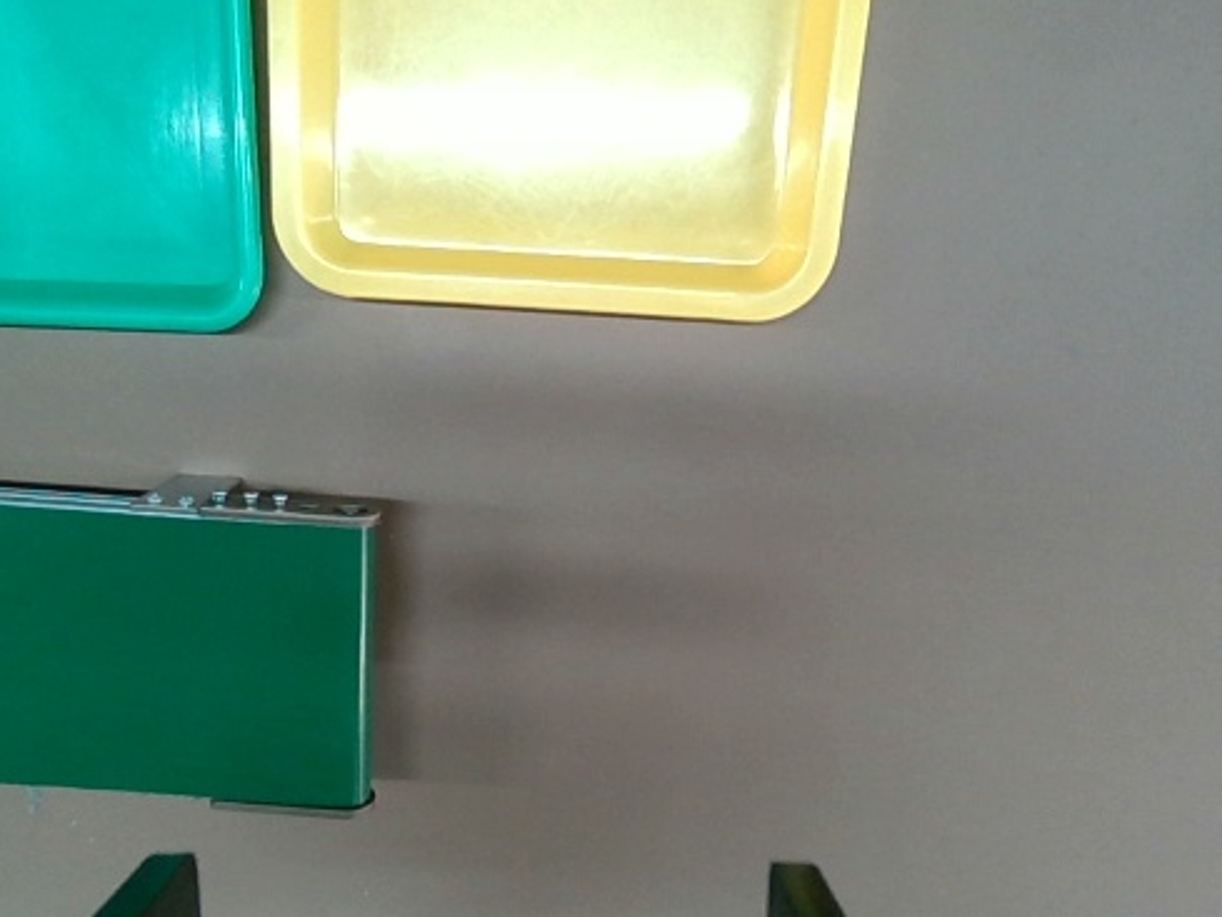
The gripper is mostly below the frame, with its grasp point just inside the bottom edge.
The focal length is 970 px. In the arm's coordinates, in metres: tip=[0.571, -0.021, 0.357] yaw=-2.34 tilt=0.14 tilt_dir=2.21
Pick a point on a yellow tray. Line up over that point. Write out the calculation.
Yellow tray: at (541, 118)
Spot straight below the gripper: (543, 473)
Gap right in the picture ≈ 0.001 m
Gap up in the picture ≈ 0.175 m
Picture right, in the arm's axes = (cos(yaw), sin(yaw)) = (cos(-2.34), sin(-2.34)) = (-0.696, -0.718)
Picture up, in the arm's axes = (-sin(yaw), cos(yaw)) = (0.718, -0.696)
Move = gap right × picture right + gap up × picture up = 0.001 × (-0.696, -0.718) + 0.175 × (0.718, -0.696) = (0.125, -0.123) m
Goal = tip + move = (0.571, -0.021) + (0.125, -0.123) = (0.696, -0.144) m
Length of the move = √(0.125² + (-0.123)²) = 0.175 m
Lined up already (within 0.02 m)? 0.175 ≥ 0.02, so no
